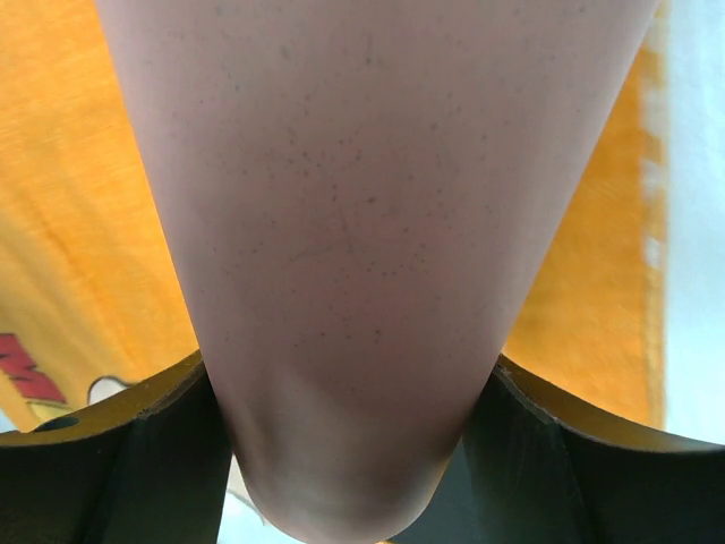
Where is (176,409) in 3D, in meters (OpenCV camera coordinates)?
(-0.035, 0.025, 0.084)

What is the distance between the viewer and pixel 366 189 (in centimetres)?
5.2

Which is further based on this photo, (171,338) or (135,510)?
(171,338)

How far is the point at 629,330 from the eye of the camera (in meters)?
0.15

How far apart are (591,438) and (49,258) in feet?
1.00

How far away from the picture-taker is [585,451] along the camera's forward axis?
61mm

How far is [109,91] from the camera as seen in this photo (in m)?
0.18

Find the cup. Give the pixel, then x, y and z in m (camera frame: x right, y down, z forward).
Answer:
[363, 227], at (0.000, -0.006, 0.056)

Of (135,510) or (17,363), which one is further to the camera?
(17,363)

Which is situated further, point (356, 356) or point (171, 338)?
point (171, 338)

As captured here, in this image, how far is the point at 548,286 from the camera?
15.1cm

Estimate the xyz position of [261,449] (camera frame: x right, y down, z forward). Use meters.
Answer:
(-0.023, 0.040, 0.101)

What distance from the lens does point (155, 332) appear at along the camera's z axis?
26.2cm

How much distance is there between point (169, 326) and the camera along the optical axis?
25.4 cm

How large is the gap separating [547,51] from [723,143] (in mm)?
101

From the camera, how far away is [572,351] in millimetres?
160

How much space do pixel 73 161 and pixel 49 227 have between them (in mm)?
59
